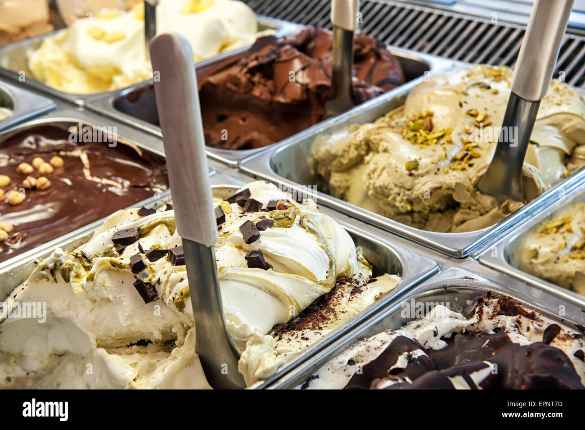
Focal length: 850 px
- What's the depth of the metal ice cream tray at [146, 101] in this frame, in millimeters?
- 816 millimeters
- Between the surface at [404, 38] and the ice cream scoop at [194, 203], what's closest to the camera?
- the ice cream scoop at [194, 203]
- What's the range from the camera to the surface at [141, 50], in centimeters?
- 87.5 centimeters
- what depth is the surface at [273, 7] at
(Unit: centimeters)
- 97.4 centimeters
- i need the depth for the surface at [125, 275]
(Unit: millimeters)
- 531 millimeters
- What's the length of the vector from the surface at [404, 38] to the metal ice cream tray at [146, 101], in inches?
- 10.5 inches
